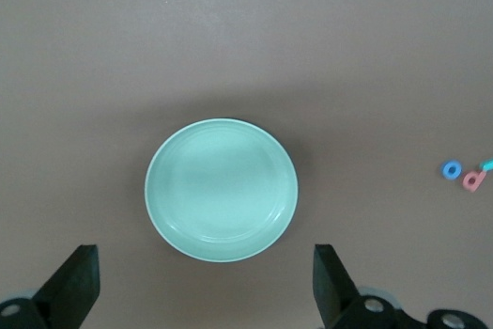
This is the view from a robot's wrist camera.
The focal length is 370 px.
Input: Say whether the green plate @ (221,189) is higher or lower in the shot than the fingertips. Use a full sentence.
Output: The green plate @ (221,189) is higher in the shot.
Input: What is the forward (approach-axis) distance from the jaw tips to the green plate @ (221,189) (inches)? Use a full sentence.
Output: Counting only the direction the gripper points, the green plate @ (221,189) is ahead of the jaw tips by 13 in.
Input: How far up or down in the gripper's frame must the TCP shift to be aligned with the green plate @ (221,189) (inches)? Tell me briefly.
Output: You'd move 3 in down.
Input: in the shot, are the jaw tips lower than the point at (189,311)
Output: No.
